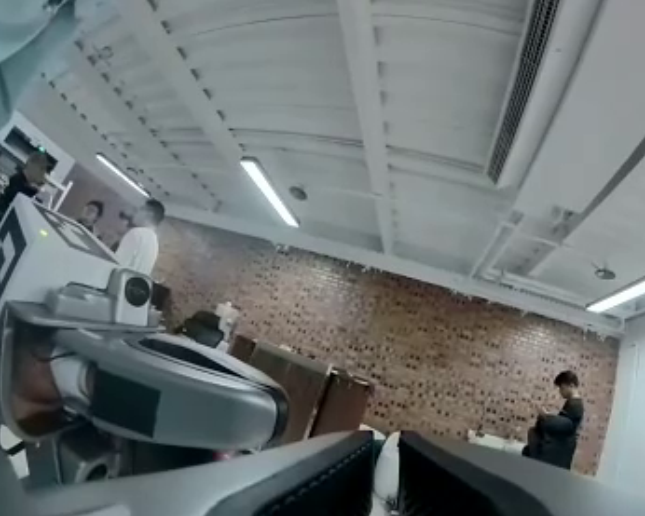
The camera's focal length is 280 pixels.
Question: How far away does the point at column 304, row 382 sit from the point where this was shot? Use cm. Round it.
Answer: It's roughly 223 cm from the lens.

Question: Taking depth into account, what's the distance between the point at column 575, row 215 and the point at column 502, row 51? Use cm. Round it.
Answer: About 152 cm.

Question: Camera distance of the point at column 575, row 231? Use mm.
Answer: The point at column 575, row 231 sits about 1830 mm away.

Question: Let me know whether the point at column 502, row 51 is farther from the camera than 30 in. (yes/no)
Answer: Yes

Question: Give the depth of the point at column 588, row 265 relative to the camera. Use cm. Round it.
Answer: Its depth is about 232 cm.

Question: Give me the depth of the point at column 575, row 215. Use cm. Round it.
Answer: About 184 cm from the camera.

